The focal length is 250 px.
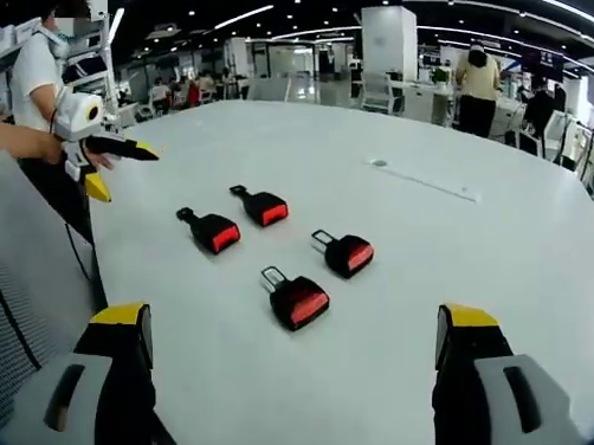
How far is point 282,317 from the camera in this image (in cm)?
24.4

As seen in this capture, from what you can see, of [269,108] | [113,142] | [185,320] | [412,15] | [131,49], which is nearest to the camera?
[185,320]

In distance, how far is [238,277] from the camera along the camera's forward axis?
0.30m

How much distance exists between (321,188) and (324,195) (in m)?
0.03

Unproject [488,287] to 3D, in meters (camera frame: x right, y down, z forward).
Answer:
(0.257, 0.092, 0.258)

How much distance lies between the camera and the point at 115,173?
625mm

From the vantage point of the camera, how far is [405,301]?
263mm

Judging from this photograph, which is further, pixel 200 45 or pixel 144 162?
pixel 200 45

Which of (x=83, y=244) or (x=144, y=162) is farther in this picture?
(x=144, y=162)

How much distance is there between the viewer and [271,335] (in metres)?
0.24

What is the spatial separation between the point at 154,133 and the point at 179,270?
3.262 ft

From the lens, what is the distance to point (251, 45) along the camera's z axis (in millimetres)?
4777

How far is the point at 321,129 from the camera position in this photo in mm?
871

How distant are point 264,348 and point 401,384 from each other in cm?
13.7

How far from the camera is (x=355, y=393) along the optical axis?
0.595ft

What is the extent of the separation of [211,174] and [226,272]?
0.33 m

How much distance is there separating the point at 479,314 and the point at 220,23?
6.69m

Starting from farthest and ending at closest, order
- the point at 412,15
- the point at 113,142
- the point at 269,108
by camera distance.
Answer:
the point at 412,15 → the point at 269,108 → the point at 113,142

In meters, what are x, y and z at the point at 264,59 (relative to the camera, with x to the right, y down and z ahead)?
(-0.734, -3.841, 5.020)

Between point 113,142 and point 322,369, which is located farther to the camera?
point 113,142

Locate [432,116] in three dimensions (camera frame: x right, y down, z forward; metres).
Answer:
(1.942, -1.445, 2.950)

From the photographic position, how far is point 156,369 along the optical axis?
0.19 metres

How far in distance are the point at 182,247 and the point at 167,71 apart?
21.216 feet
